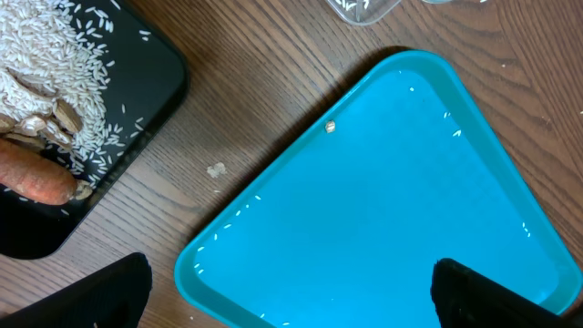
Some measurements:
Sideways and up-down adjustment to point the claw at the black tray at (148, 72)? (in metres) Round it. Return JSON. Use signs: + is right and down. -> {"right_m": -0.10, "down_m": -0.04}
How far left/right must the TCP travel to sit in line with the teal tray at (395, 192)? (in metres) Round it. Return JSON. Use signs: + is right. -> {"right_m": 0.10}
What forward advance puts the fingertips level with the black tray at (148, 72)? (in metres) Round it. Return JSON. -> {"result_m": 0.14}
